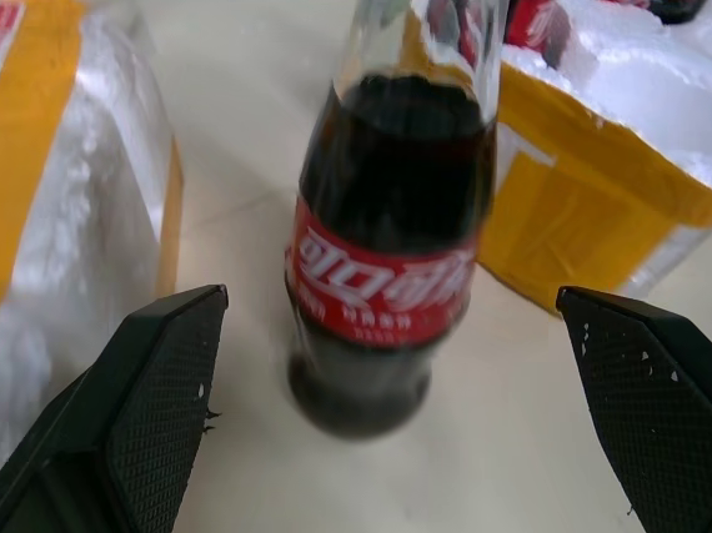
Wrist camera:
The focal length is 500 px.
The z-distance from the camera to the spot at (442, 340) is 5.8in.
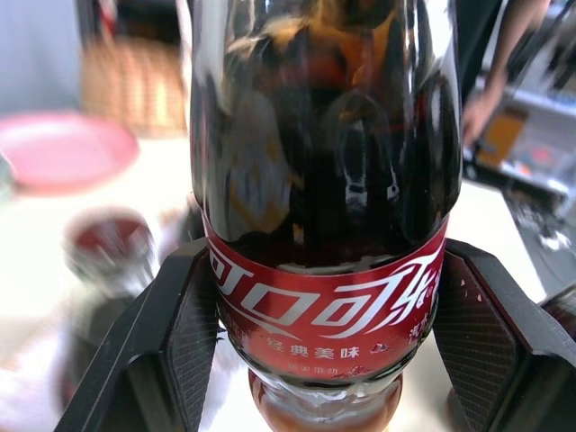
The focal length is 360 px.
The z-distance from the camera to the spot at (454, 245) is 3.1in.
